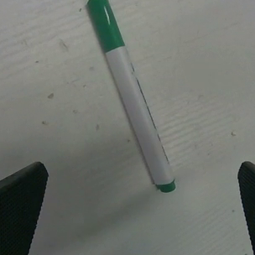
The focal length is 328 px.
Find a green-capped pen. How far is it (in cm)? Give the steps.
Location: (134, 109)
Edge pixels: (120, 98), (140, 90)
Span in the image = √((140 - 120)² + (98 - 90)²) = 22 px
True span ≈ 1.3 cm
Distance = focal length · true span / span in the image = 328 · 1.3 / 22 = 19.4 cm
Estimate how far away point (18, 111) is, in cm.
17.7
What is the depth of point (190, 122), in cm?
21.4
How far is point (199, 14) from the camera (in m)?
0.212
